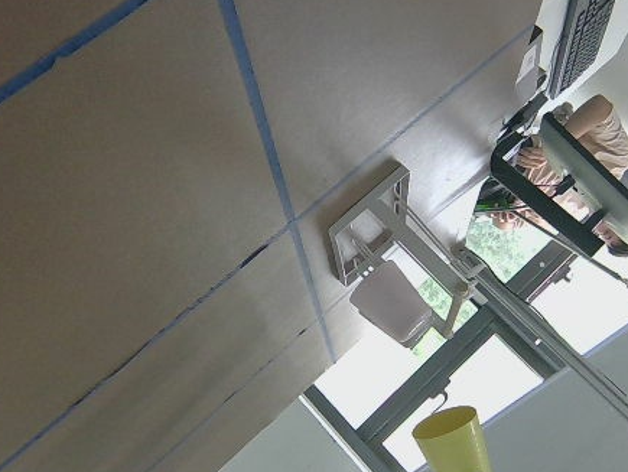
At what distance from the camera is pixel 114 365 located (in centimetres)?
68.5

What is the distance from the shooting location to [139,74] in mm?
410

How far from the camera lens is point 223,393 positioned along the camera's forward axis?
1030mm

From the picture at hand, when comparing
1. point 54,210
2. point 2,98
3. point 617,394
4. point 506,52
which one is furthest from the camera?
point 617,394

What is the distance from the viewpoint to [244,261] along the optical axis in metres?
0.730

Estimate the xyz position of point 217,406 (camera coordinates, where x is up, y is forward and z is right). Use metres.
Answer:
(-0.266, 1.057, -0.150)

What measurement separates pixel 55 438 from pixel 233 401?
1.396ft

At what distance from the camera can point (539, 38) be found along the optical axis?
3.277ft

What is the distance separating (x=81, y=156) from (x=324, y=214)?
0.396m

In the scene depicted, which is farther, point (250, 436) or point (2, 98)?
point (250, 436)

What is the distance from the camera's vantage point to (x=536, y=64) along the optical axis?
1.090 m

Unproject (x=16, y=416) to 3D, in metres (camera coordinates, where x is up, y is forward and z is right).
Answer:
(-0.162, 0.618, -0.267)

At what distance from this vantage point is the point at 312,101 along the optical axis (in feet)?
1.901

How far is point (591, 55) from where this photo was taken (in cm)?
148.9

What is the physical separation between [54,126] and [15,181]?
4.1cm

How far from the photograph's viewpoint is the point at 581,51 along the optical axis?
1.402m

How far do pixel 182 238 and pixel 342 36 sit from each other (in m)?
0.220

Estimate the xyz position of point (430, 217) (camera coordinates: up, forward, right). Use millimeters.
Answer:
(32, 1152, 202)

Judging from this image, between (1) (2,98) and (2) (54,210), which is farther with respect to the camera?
(2) (54,210)

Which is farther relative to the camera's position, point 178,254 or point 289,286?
point 289,286

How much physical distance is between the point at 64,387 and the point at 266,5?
1.338 feet

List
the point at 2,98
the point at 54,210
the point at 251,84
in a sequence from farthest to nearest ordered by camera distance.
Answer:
the point at 251,84, the point at 54,210, the point at 2,98

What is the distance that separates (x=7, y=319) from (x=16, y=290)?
0.104ft
